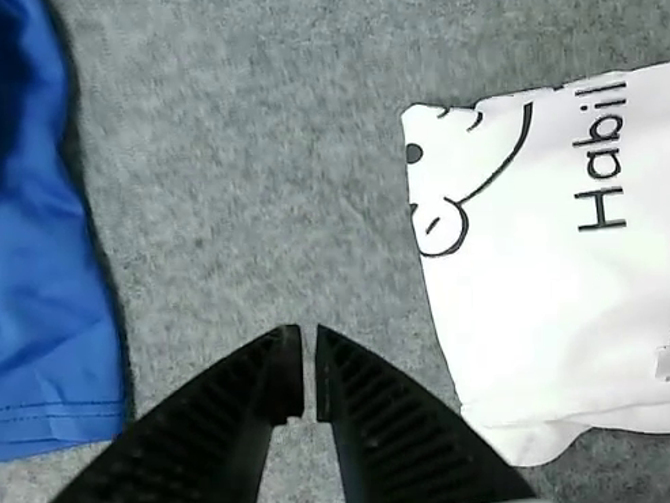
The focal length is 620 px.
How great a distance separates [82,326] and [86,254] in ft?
0.112

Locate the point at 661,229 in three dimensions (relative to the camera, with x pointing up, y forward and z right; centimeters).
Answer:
(0.8, 23.3, 12.0)

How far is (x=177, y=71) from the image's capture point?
0.972ft

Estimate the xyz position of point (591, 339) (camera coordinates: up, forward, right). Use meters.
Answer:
(-0.034, 0.242, 0.099)

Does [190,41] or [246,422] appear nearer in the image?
[246,422]

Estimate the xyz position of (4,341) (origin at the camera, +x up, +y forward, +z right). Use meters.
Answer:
(-0.043, 0.293, -0.157)

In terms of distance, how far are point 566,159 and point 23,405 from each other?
26.8cm

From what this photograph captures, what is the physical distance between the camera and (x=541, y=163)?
240mm

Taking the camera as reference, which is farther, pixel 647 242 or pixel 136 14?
pixel 136 14

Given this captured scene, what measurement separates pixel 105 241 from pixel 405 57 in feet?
0.549

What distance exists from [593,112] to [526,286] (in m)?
0.071

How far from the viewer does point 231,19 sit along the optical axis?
29.0 centimetres

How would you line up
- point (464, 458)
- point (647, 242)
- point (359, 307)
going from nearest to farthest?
1. point (464, 458)
2. point (647, 242)
3. point (359, 307)

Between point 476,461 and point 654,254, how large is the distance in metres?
0.175

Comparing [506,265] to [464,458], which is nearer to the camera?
[464,458]

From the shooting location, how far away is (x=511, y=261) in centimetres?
24.5

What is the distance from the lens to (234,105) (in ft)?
0.965

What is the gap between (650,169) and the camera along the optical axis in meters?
0.232

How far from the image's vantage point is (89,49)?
0.297 meters

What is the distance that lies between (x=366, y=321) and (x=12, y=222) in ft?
0.556

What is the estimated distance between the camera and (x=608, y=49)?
27.0 cm

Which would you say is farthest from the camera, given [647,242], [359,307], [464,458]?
[359,307]

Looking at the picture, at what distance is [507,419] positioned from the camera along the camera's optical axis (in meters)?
0.256
